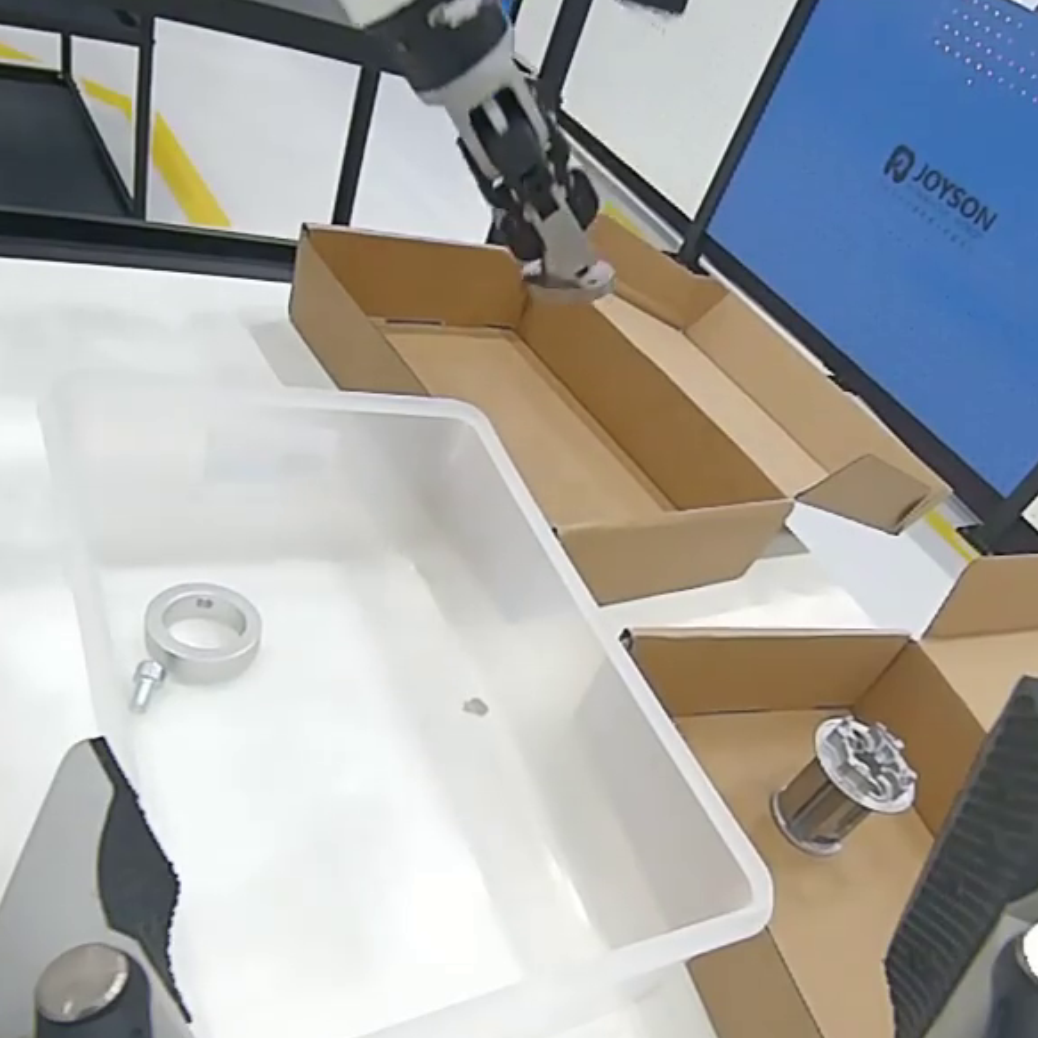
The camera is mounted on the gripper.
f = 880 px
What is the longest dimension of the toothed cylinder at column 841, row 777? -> Approximately 7 centimeters.
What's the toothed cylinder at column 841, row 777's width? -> Approximately 5 centimeters.
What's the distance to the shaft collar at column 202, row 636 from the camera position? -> Approximately 39 centimeters.
